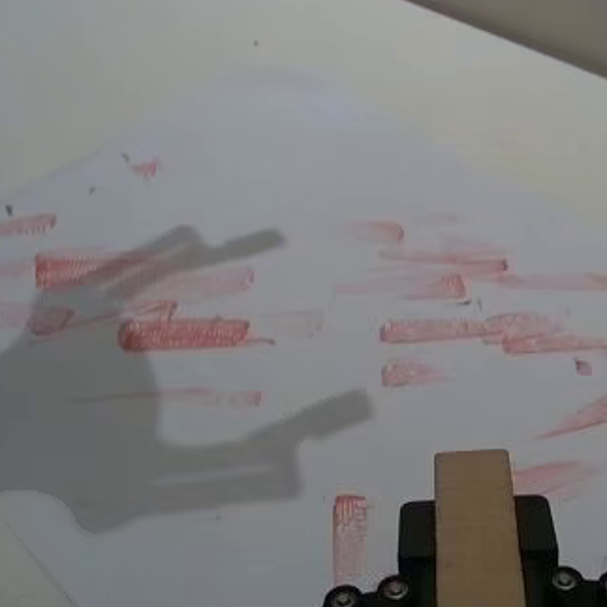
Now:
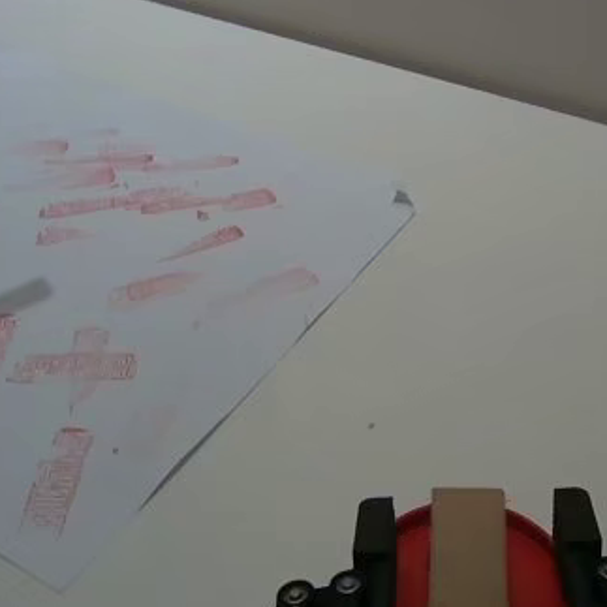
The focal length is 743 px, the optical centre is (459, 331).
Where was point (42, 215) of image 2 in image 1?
[381, 335]
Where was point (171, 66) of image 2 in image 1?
[518, 136]
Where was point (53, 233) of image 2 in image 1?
[396, 366]
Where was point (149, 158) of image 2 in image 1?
[503, 265]
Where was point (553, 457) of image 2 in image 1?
out of view
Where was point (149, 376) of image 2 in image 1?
hidden
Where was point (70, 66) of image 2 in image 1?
[401, 126]
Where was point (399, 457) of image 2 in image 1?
out of view
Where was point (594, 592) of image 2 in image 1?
on the gripper
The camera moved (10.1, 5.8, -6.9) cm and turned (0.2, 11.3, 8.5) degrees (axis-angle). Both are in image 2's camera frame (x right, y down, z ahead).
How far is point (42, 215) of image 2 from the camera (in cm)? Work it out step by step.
Same point in image 1: (381, 335)
Lens distortion: small
Without the rotation = (381, 335) rotated by (-0.2, -11.3, -8.5) degrees = (230, 361)
Parallax in x = 230 - 42 = 188 px
Pixels from centre = 230 - 459 = -229 px
Depth = (focal length * move right - pixels from centre * move ahead) / parallax = (743 * 10.1 - (-229) * (-6.9)) / 188 = (7504.3 - 1580.1) / 188 = 5924.2 / 188 = 31.5 cm
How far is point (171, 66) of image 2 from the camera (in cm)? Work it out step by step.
Same point in image 1: (518, 136)
Lens distortion: small
Without the rotation = (518, 136) rotated by (-0.2, -11.3, -8.5) degrees = (342, 142)
Parallax in x = 342 - 171 = 171 px
Pixels from centre = 342 - 459 = -117 px
Depth = (focal length * move right - pixels from centre * move ahead) / parallax = (743 * 10.1 - (-117) * (-6.9)) / 171 = (7504.3 - 807.3) / 171 = 6697 / 171 = 39.2 cm
